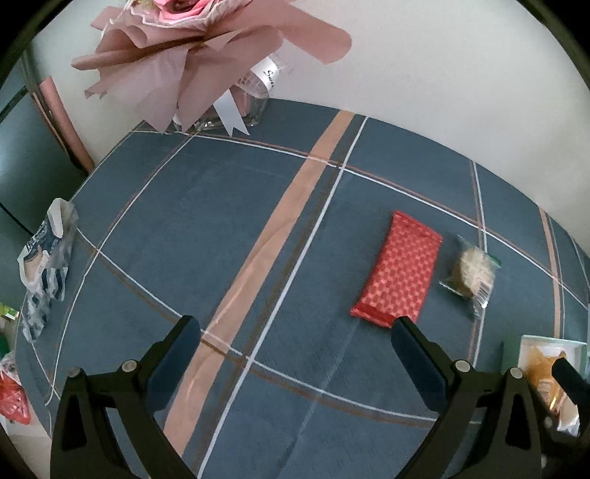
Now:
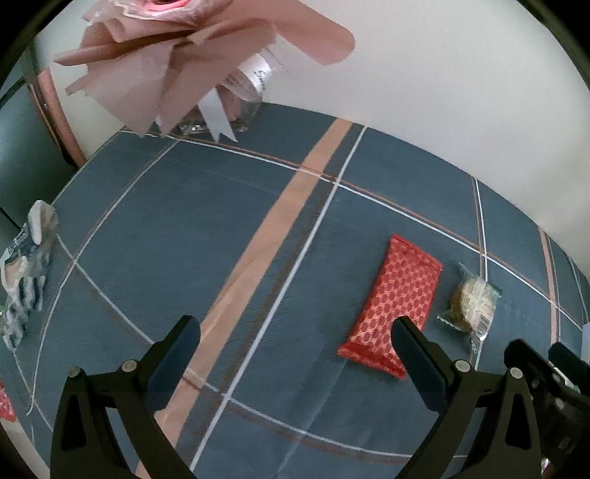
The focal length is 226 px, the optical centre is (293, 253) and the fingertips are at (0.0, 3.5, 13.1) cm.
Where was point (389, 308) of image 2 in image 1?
[394, 273]
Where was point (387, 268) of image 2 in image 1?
[390, 239]
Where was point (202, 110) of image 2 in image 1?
[216, 107]
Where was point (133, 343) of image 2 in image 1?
[160, 318]
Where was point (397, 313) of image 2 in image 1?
[402, 278]
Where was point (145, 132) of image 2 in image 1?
[164, 129]
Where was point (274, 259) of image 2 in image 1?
[289, 234]
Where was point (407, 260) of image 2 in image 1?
[409, 232]
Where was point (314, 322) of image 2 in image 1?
[328, 287]
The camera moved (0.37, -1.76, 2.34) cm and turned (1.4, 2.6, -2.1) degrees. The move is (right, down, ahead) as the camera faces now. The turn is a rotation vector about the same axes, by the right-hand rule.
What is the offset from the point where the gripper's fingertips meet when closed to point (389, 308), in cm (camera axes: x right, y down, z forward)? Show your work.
Match in image 1: (394, 273)
Lens distortion: too large to triangulate
Depth by eye ≈ 15.9 cm
Right of the camera ≈ 7.3 cm
Down from the camera ≈ 4.2 cm
From the fingertips = (right, down, depth) − fingertips = (7.3, 4.2, 15.9) − (0.0, 3.5, 13.1) = (7.3, 0.7, 2.8) cm
Between the fingers? no
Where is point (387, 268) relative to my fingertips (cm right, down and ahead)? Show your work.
Match in image 1: (390, 239)
Lens distortion: too large to triangulate
Depth by eye ≈ 17.6 cm
Right of the camera ≈ 7.7 cm
Down from the camera ≈ 1.3 cm
From the fingertips = (right, down, depth) − fingertips = (7.7, 1.3, 17.6) − (0.0, 3.5, 13.1) = (7.7, -2.2, 4.5) cm
Between the fingers? no
